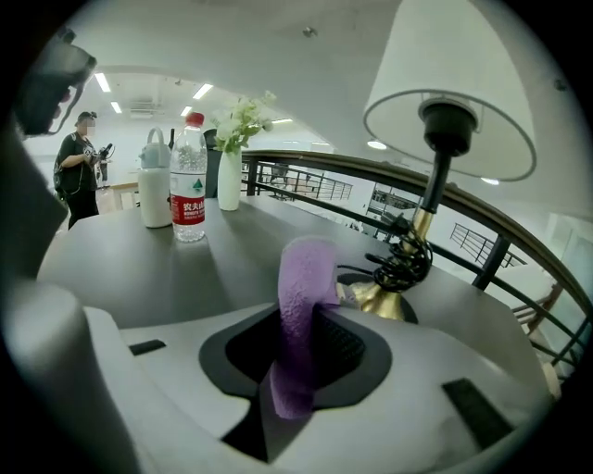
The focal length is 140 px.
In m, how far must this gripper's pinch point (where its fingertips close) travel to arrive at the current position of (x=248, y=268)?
0.12

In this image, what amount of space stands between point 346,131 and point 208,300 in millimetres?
5408

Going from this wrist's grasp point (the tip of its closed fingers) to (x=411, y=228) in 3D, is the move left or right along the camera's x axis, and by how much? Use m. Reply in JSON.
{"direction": "right", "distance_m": 0.117}

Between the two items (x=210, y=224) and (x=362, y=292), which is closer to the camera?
(x=362, y=292)

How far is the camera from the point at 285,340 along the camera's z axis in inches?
3.45

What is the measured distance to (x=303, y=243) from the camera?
0.10 meters

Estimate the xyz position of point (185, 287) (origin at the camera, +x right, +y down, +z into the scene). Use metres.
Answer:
(-0.143, 0.069, 0.141)

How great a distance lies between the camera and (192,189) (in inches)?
7.59

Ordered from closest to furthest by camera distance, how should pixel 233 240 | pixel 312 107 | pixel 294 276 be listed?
pixel 294 276, pixel 233 240, pixel 312 107

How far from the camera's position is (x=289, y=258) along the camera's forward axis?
10.3 cm

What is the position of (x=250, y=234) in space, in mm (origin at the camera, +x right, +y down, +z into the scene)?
(-109, 3, 305)

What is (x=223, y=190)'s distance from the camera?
384 mm

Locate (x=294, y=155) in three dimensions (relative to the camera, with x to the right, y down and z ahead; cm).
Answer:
(-2.4, -41.1, 67.2)

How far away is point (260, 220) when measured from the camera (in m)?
0.39

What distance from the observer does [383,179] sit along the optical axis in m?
0.47

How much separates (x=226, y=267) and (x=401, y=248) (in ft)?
0.75

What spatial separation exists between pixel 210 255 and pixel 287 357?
0.19m

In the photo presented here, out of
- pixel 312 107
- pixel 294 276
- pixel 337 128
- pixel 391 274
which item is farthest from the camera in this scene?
pixel 337 128

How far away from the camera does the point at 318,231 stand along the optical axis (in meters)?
0.40

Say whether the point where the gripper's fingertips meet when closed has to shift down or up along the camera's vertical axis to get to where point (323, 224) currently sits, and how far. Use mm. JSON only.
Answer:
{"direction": "up", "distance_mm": 84}

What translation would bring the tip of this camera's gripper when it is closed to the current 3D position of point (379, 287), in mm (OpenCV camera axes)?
(99, 9, 33)

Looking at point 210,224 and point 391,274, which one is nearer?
point 391,274

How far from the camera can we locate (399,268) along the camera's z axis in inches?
4.58

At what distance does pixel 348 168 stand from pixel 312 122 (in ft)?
11.73

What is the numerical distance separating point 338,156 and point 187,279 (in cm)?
64.3

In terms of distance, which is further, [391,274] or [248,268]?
[248,268]

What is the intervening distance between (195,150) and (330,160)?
20.95 inches
